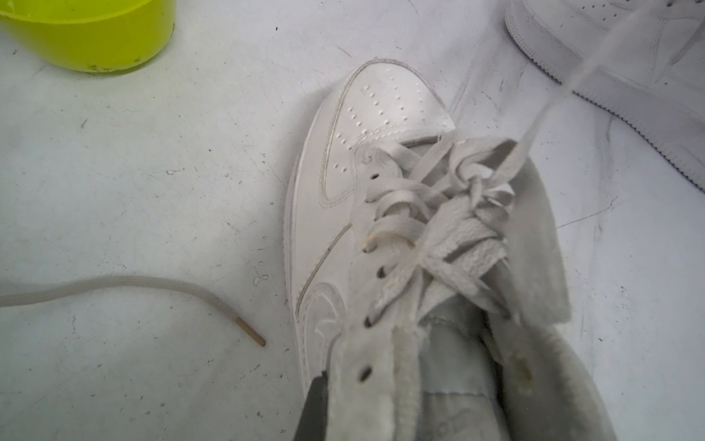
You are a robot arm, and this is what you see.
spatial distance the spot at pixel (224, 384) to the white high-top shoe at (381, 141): 13.1 cm
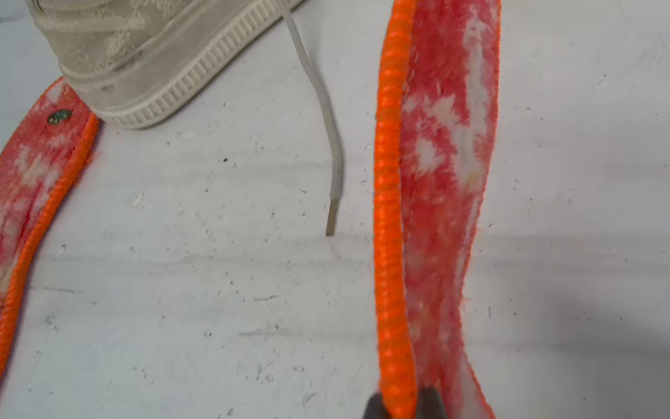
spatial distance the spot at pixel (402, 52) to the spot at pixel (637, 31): 20.7 cm
